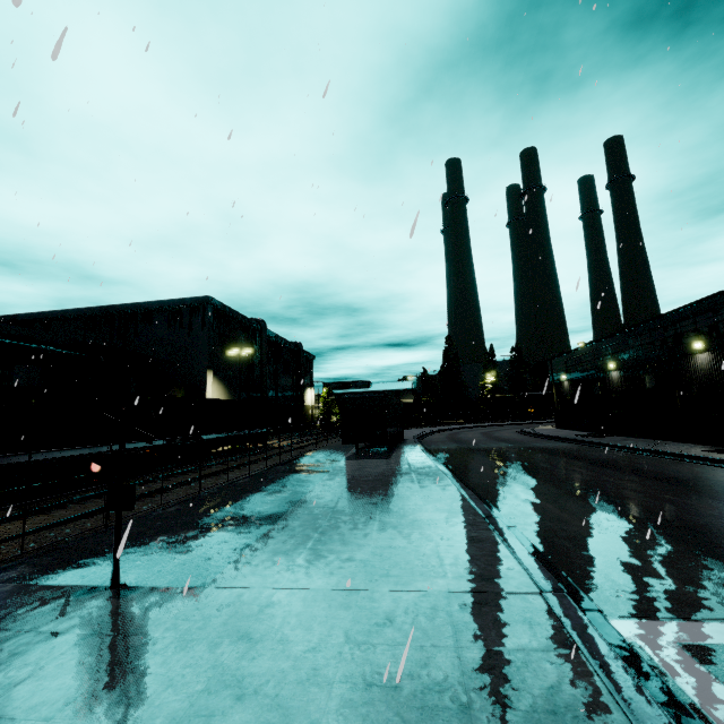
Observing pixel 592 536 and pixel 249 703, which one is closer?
pixel 249 703

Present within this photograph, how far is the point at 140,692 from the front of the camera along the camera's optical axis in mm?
3488

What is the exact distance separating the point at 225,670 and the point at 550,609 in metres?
3.90

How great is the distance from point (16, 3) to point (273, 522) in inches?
439

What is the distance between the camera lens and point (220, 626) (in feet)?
15.0

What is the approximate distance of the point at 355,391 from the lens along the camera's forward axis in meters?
78.9

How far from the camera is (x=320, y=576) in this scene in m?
5.83

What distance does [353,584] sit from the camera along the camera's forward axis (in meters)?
5.50

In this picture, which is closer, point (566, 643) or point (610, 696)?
point (610, 696)

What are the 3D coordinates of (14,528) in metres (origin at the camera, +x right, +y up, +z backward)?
(-9.00, -4.32, -9.37)

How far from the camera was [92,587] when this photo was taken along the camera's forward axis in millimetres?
5820

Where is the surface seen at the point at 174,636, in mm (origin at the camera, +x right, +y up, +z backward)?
(-2269, -3324, -4387)

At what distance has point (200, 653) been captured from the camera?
4043mm

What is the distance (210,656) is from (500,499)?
31.2 ft

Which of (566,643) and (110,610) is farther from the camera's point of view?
(110,610)

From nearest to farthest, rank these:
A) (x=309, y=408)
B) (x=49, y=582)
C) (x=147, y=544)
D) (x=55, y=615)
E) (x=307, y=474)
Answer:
(x=55, y=615), (x=49, y=582), (x=147, y=544), (x=307, y=474), (x=309, y=408)

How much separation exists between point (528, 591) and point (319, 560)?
3.42 meters

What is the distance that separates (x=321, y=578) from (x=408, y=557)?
1.63 metres

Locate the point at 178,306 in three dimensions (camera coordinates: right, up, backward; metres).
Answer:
(-19.65, 5.98, -38.69)

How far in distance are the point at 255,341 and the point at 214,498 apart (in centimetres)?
3980

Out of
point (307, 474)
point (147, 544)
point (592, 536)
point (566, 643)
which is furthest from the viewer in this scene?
point (307, 474)

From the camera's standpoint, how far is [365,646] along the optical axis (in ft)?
13.2

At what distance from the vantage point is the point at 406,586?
5.35 metres
